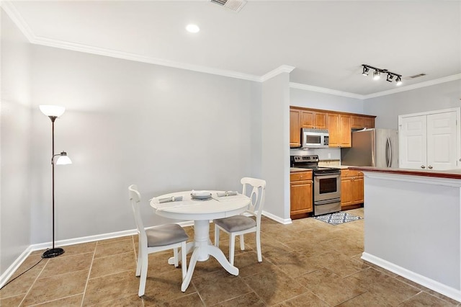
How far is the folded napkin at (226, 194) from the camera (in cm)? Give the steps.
Endpoints: (216, 194), (237, 192)
Actual size ~ 25.5 cm
Apparent size = sqrt((237 - 216)**2 + (194 - 192)**2) = 21 px
Focal length ~ 220 px
Distance = focal length * actual size / apparent size = 220 * 25.5 / 21 = 267.1 cm
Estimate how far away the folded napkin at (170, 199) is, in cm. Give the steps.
Endpoints: (158, 200), (182, 197)
Actual size ~ 26.1 cm
Apparent size = sqrt((182 - 158)**2 + (200 - 197)**2) = 24 px
Distance = focal length * actual size / apparent size = 220 * 26.1 / 24 = 239.2 cm
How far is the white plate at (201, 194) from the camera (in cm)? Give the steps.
Endpoints: (190, 194), (211, 195)
Actual size ~ 24.4 cm
Apparent size = sqrt((211 - 190)**2 + (195 - 194)**2) = 21 px
Distance = focal length * actual size / apparent size = 220 * 24.4 / 21 = 255.6 cm
